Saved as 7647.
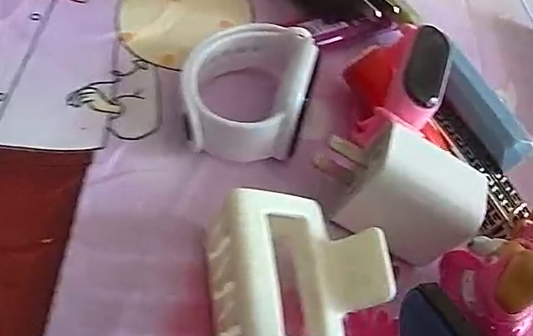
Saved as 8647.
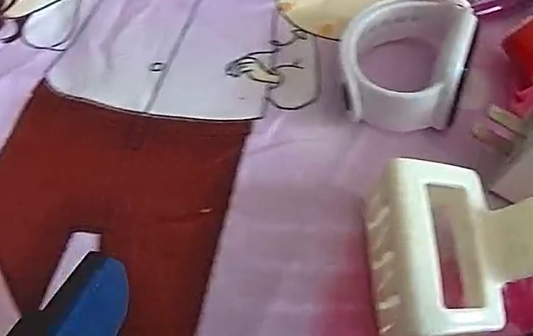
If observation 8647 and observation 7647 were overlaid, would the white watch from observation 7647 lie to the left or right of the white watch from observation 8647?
left
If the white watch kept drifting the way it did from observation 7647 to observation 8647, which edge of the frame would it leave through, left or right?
right
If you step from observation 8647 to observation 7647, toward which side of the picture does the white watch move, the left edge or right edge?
left edge
